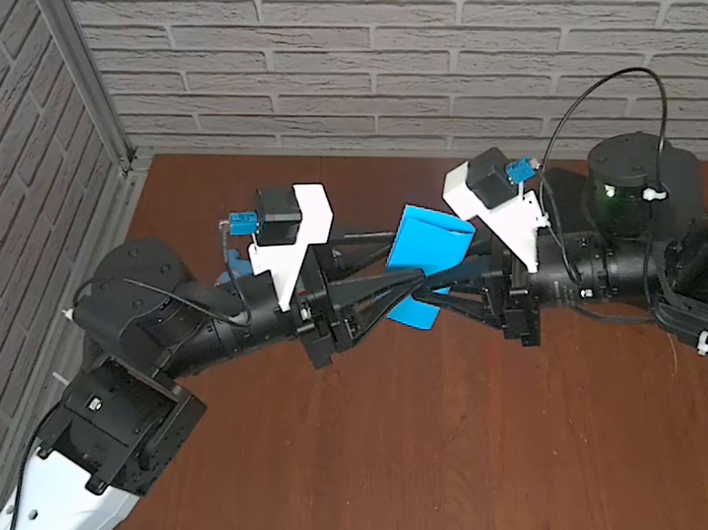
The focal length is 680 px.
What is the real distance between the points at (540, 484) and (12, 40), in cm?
92.7
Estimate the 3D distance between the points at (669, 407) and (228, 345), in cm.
68.1
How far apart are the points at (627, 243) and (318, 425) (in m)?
0.585
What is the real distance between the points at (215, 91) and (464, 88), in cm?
42.8
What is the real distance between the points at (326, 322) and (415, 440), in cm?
47.3
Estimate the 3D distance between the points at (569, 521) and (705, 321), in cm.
51.1
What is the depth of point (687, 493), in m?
0.865
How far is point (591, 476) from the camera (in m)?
0.874
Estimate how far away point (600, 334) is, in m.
1.003
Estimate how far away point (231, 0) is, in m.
1.028
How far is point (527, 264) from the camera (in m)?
0.510
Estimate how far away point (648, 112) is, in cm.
118.7
